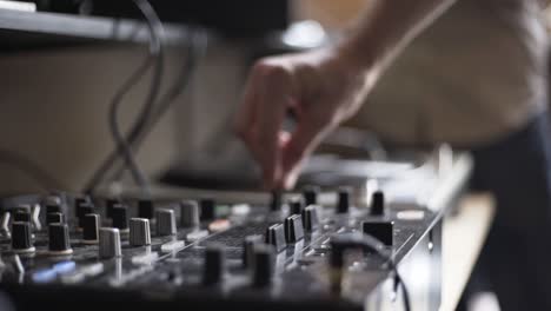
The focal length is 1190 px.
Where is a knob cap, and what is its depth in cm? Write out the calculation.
Location: (263, 265)
Opposite edges: (261, 286), (265, 244)
Span in the image = √((265 − 261)² + (286 − 244)²) = 42 px
Actual span ≈ 1.8 cm
Depth = focal length × actual span / span in the image = 1190 × 1.8 / 42 = 51.0 cm
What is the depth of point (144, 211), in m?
0.646
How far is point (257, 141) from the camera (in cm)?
75.2
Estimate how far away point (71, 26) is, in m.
0.688
